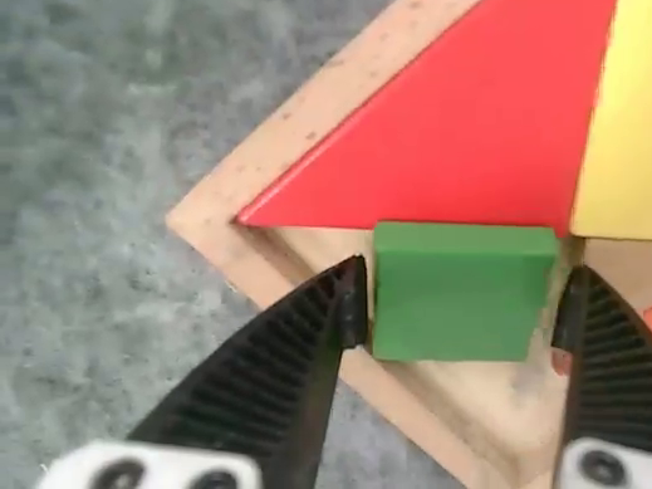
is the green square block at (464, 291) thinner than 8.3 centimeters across Yep
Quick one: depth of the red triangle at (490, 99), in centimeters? 10.8 centimeters
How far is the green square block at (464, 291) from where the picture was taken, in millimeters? 118 millimeters
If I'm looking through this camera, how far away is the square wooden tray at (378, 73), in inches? 4.2 inches
